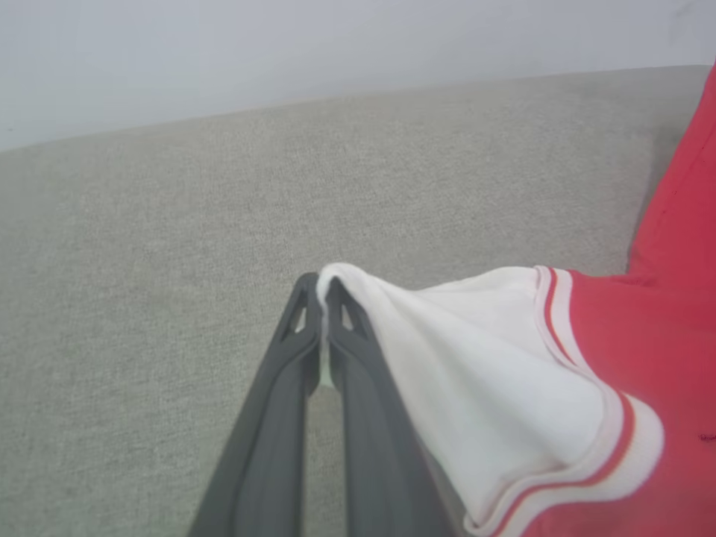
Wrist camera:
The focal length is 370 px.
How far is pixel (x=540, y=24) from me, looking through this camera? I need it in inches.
Maybe 22.5 inches.

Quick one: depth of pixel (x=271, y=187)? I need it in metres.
0.268 metres or so.

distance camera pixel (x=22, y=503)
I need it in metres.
I'd say 0.140 metres.

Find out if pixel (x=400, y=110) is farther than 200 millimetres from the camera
Yes

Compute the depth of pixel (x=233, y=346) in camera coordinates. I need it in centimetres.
The depth is 18.6 centimetres.

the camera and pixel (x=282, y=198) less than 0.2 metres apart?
No

